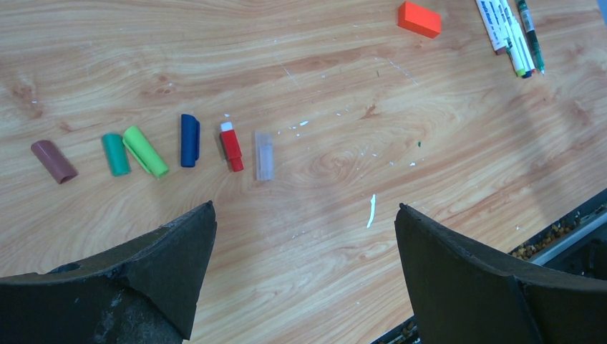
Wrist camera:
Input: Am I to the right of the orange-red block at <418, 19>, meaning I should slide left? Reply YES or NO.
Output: NO.
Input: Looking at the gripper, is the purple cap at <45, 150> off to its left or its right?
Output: Left.
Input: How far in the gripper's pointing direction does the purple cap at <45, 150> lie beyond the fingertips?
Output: 6cm.
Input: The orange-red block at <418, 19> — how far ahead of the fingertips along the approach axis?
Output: 27cm.
